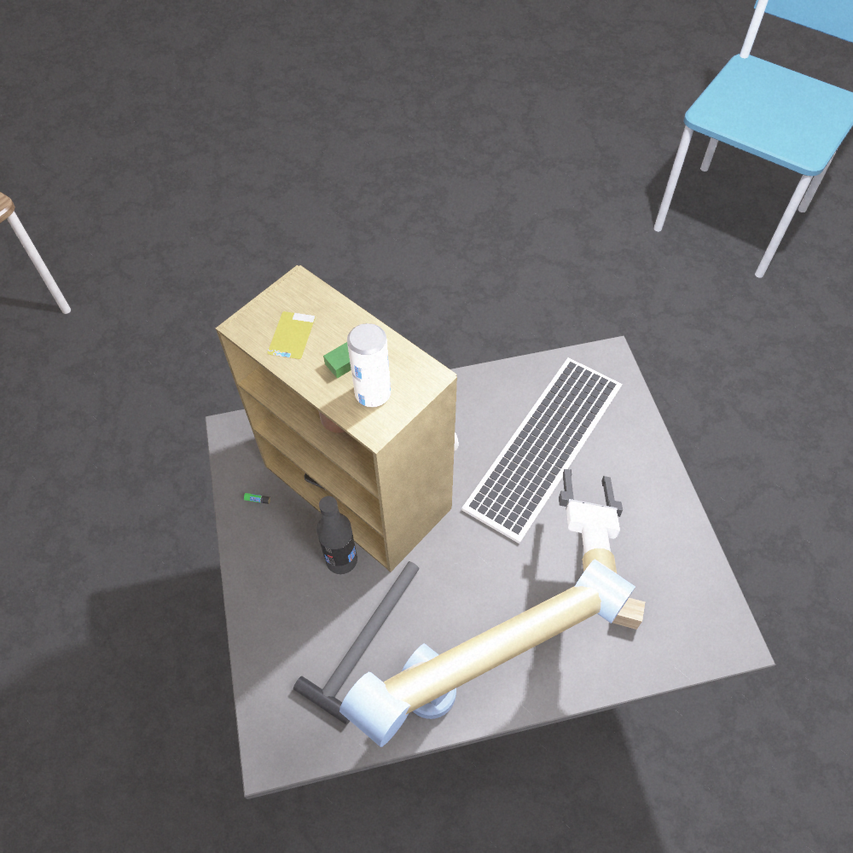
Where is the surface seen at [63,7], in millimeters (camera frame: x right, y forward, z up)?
(-1623, 3633, 1875)

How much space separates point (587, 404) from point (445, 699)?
67.5 centimetres

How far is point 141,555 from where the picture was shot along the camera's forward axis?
2.224 m

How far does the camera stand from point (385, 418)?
1177 mm

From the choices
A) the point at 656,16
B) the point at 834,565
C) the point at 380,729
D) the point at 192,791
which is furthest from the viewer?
the point at 656,16

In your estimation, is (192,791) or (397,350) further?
(192,791)

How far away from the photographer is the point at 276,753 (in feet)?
4.429

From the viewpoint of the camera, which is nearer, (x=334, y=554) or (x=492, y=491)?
(x=334, y=554)

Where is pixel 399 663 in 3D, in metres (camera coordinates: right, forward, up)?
(-0.047, 1.428, -0.416)

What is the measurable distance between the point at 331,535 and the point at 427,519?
20.4 centimetres

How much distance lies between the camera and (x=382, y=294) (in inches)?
106.99

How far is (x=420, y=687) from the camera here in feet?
3.623

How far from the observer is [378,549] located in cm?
153.5

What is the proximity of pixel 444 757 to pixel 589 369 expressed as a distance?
0.984 meters

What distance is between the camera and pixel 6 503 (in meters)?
2.313

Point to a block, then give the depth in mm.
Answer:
[630, 614], 1426 mm

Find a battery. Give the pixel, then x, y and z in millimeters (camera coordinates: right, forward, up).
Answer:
[257,498], at (-331, 1588, -141)

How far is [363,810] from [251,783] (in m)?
0.651

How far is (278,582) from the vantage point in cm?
151.0
